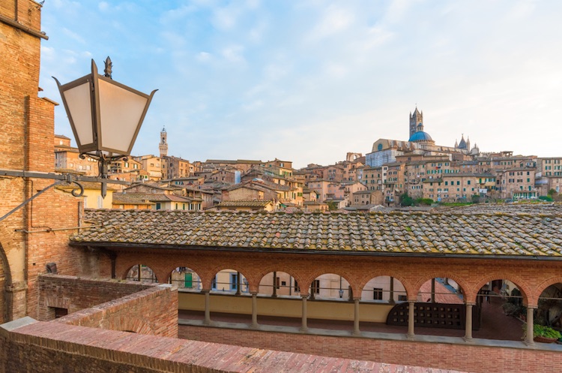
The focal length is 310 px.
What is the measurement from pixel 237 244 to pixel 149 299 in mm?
3274

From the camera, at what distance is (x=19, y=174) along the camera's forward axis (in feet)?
10.6

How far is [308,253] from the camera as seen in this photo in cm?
835

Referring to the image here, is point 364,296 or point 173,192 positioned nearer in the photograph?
point 364,296

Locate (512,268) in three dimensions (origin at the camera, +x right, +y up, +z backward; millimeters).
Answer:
(6170, -2173, -8312)

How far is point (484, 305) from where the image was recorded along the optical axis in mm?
13297

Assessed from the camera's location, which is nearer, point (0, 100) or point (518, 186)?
point (0, 100)

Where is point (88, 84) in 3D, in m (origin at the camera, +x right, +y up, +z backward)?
(-1.89, 1.00, -3.07)

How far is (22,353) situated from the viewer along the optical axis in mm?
3736

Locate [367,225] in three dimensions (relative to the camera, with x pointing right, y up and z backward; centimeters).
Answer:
(265, -119, -957)

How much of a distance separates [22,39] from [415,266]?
11818 millimetres

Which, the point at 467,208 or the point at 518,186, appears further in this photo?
the point at 518,186

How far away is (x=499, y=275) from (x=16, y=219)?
1252 cm

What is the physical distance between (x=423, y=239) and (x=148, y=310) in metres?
6.87

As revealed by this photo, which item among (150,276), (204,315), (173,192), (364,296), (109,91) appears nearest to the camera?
(109,91)

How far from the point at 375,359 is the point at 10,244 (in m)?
10.1

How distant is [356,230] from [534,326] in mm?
5978

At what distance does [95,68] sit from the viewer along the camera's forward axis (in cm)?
299

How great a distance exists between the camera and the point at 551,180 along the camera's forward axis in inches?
3014

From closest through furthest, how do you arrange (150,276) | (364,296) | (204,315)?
(204,315), (364,296), (150,276)

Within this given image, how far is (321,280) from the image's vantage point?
1753 centimetres

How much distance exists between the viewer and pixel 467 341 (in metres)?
8.70

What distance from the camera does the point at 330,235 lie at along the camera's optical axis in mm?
8945
